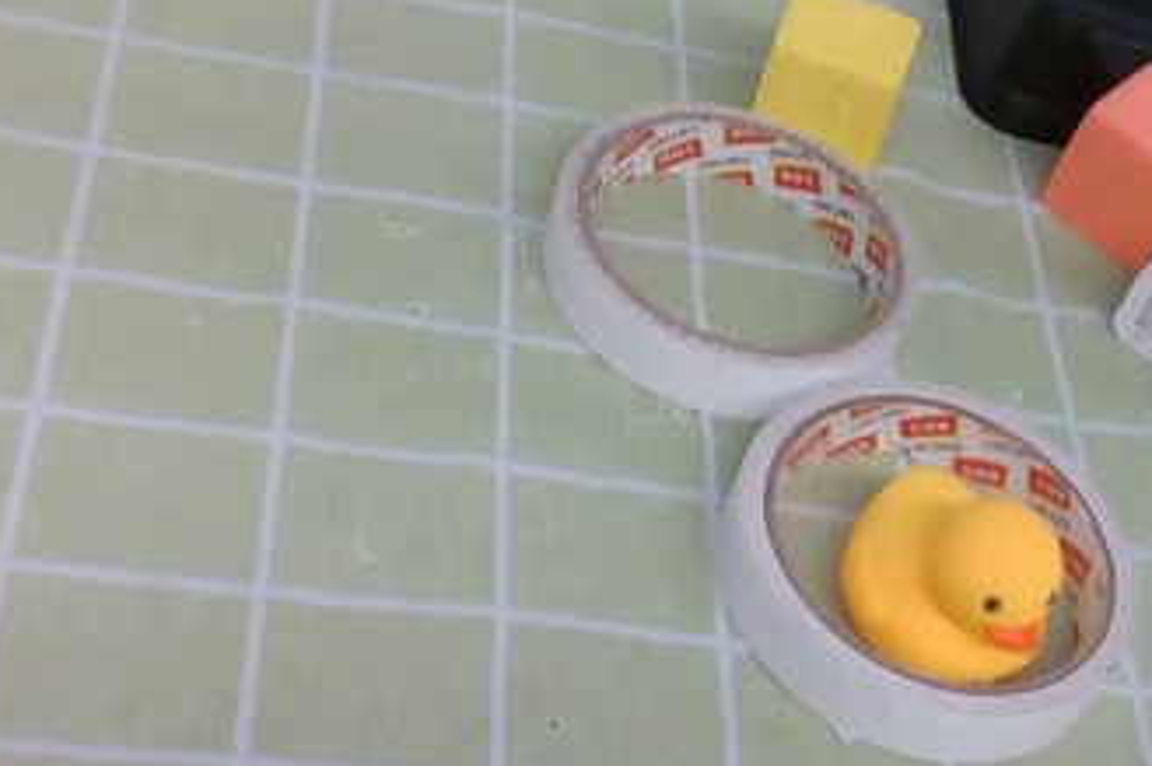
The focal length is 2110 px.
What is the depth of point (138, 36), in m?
0.524
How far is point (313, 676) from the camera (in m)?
0.414
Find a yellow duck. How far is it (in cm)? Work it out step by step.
Position in the image: (950, 571)
Edges: (910, 668), (986, 499)
Apparent size = √((986 - 910)² + (668 - 499)²) = 185 px
True size ≈ 3.9 cm
Distance = focal length · true size / apparent size = 2110 · 3.9 / 185 = 44.5 cm
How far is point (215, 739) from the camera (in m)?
0.399
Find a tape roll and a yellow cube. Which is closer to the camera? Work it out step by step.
Tape roll: at (733, 379), depth ≈ 49.1 cm
Yellow cube: at (842, 54), depth ≈ 54.4 cm
Compare the depths: 49.1 < 54.4
Closer: tape roll
